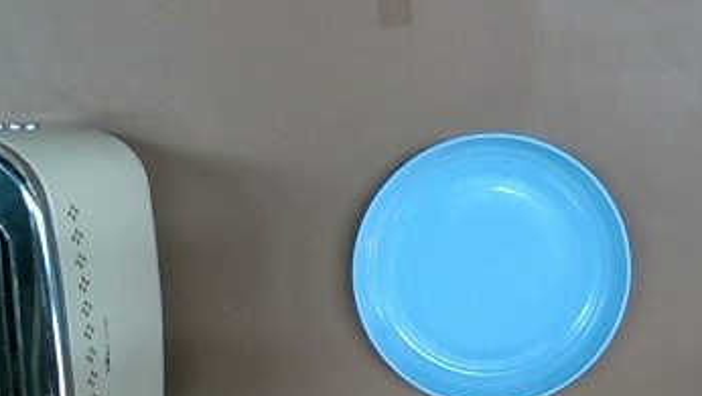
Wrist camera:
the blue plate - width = 7.8 inches
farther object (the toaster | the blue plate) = the blue plate
